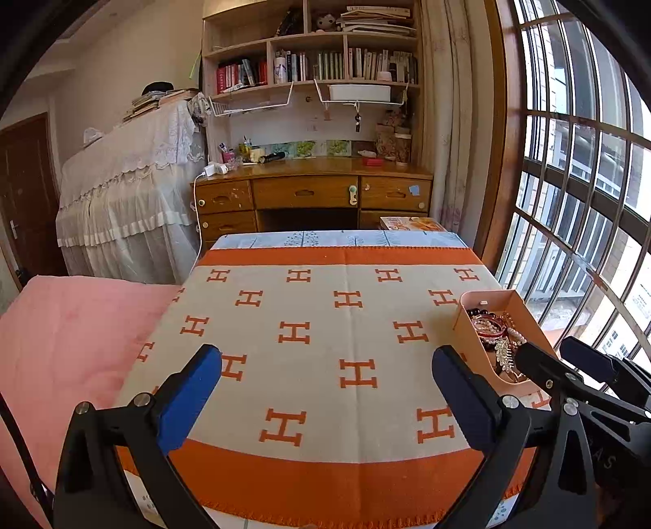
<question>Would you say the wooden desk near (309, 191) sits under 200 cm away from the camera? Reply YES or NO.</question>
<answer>YES</answer>
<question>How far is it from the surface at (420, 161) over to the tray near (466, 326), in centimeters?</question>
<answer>109.5</answer>
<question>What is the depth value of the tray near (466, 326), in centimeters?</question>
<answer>30.8</answer>
